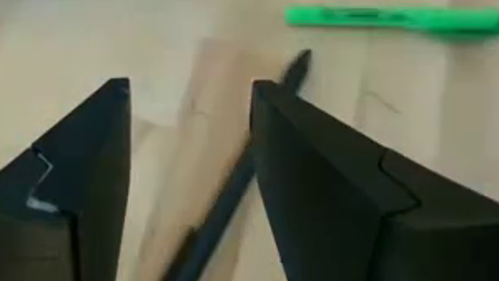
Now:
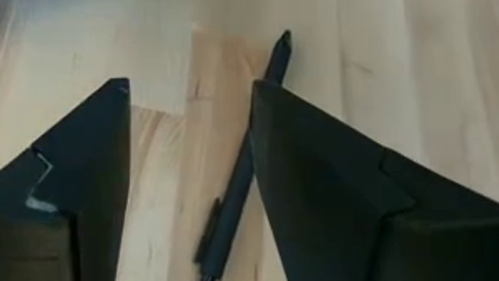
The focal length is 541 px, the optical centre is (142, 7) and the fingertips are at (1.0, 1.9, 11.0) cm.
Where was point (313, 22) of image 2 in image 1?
[339, 42]
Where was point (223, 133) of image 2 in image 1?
[215, 154]
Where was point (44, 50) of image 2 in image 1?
[34, 37]
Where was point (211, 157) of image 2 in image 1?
[198, 179]
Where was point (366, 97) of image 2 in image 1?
[381, 130]
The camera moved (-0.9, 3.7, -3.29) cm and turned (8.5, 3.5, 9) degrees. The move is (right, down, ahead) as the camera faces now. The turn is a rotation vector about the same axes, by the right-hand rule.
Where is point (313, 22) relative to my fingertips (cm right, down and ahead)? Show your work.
Match in image 1: (339, 42)
Lens distortion: small
With the camera's turn undone = (339, 42) rotated by (-8.5, -3.5, -9) degrees = (315, 93)
Shift in y = 93 - 22 = 71 px
Pixels from centre = 93 - 7 = 86 px
Depth = (focal length * move down - pixels from centre * move ahead) / shift = (541 * 3.7 - 86 * (-3.29)) / 71 = (2001.7 - (-282.94)) / 71 = 2284.64 / 71 = 32.2 cm
Right of the camera = (x - centre x) * depth / focal length = (313 - 142) * 32.2 / 541 = 10.2 cm
Down from the camera = (y - centre y) * depth / focal length = (22 - 7) * 32.2 / 541 = 0.9 cm
From the fingertips = (right, down, depth) - fingertips = (10.2, 0.9, 32.2) - (1.0, 1.9, 11.0) = (9.2, -1.0, 21.2) cm
Between the fingers? no
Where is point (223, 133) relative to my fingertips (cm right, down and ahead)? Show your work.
Match in image 1: (215, 154)
Lens distortion: small
With the camera's turn undone = (215, 154) rotated by (-8.5, -3.5, -9) degrees = (214, 231)
Shift in y = 231 - 133 = 98 px
Pixels from centre = 231 - 7 = 224 px
Depth = (focal length * move down - pixels from centre * move ahead) / shift = (541 * 3.7 - 224 * (-3.29)) / 98 = (2001.7 - (-736.96)) / 98 = 2738.66 / 98 = 27.9 cm
Right of the camera = (x - centre x) * depth / focal length = (223 - 142) * 27.9 / 541 = 4.2 cm
Down from the camera = (y - centre y) * depth / focal length = (133 - 7) * 27.9 / 541 = 6.5 cm
From the fingertips = (right, down, depth) - fingertips = (4.2, 6.5, 27.9) - (1.0, 1.9, 11.0) = (3.2, 4.6, 16.9) cm
Between the fingers? no
